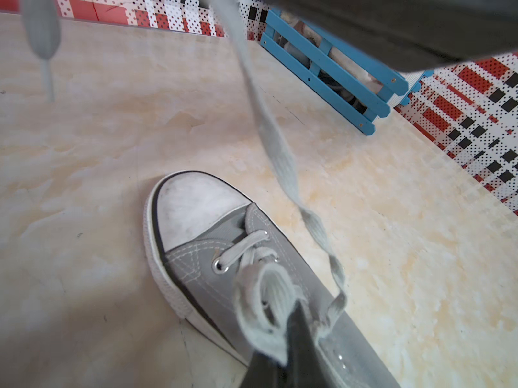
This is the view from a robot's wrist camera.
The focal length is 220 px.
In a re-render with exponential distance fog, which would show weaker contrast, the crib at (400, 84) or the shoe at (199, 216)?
the crib
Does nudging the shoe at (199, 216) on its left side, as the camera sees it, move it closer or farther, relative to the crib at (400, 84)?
closer
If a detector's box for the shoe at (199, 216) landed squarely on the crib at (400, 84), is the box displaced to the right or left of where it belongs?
right
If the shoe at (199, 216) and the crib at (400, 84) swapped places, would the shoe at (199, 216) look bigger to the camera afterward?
no
